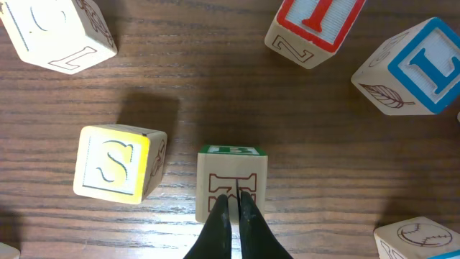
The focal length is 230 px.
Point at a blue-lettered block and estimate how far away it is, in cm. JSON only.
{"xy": [406, 78], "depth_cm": 9.6}
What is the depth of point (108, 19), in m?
0.125
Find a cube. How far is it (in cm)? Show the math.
Position in the image: (228, 164)
Edge pixels: (197, 183), (265, 186)
Size in pixels = √((265 − 197)² + (186 − 183)²) = 68 px
Physical size ≈ 2.9 cm
Depth = focal length × physical size / size in pixels = 230 × 2.9 / 68 = 9.8 cm
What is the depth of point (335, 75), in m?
0.126
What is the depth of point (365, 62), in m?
0.123
